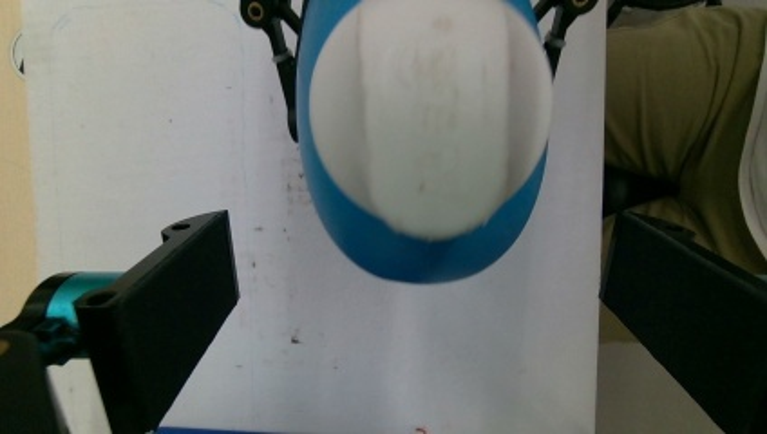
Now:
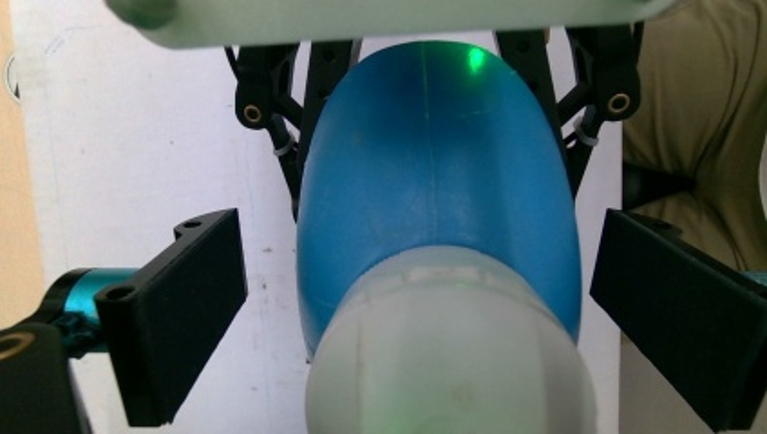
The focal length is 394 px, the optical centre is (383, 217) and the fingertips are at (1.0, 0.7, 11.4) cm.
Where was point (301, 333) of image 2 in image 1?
[287, 313]
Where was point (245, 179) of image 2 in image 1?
[240, 159]
